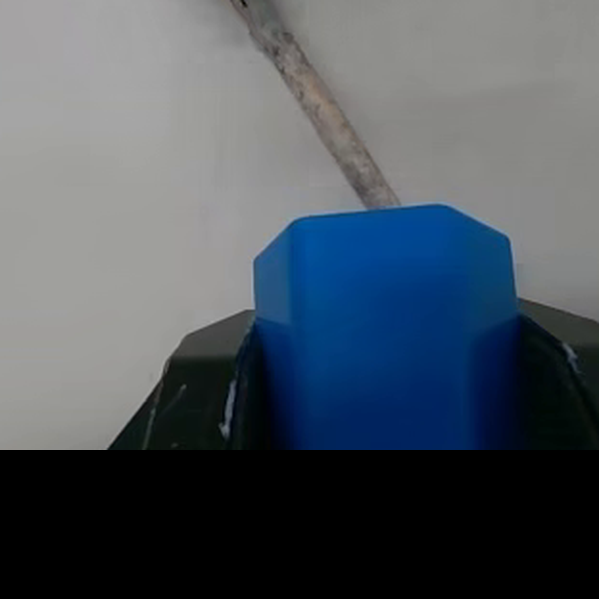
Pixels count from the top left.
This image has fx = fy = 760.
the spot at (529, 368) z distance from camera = 81mm.
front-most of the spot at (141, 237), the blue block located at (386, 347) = The blue block located at (386, 347).
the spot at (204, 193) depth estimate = 114mm.
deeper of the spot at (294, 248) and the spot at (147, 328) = The spot at (147, 328).
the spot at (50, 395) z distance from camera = 107mm.
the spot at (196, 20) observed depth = 124mm.
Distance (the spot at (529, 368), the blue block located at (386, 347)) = 17mm.
